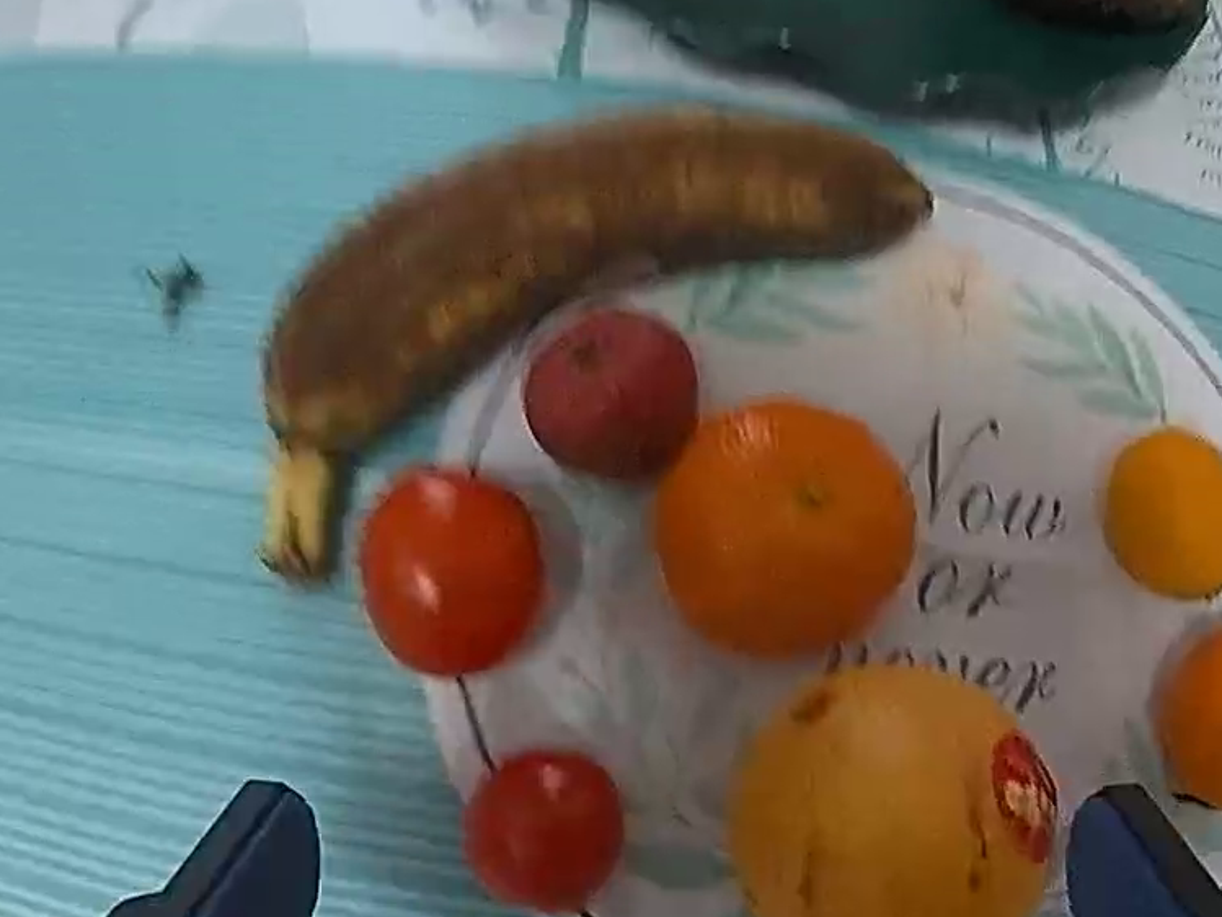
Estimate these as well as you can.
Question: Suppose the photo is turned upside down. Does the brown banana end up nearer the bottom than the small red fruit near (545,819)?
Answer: yes

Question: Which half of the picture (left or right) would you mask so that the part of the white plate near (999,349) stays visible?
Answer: left

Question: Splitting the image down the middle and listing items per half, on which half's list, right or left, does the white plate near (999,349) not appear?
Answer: left

